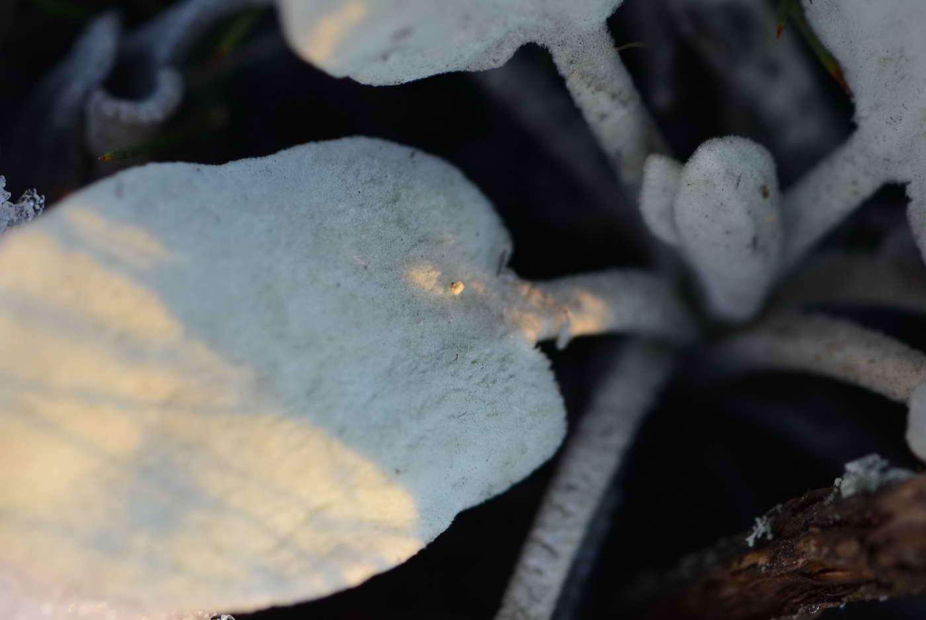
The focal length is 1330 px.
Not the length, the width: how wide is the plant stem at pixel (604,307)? Approx. 0.004 meters.
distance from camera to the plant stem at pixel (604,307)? Approx. 0.080 meters.
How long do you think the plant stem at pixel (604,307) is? Approx. 0.010 meters.
